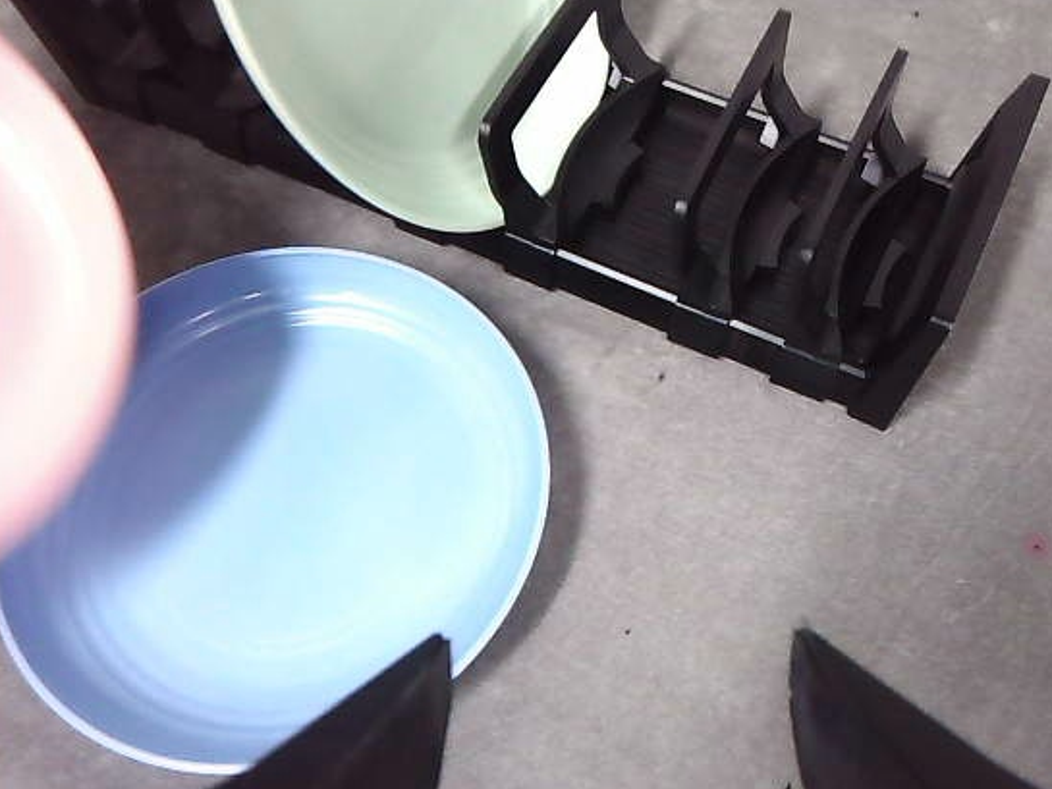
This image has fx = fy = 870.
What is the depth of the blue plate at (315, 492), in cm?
31.1
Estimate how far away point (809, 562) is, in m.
0.332
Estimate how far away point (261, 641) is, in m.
0.314
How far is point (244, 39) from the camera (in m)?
0.265
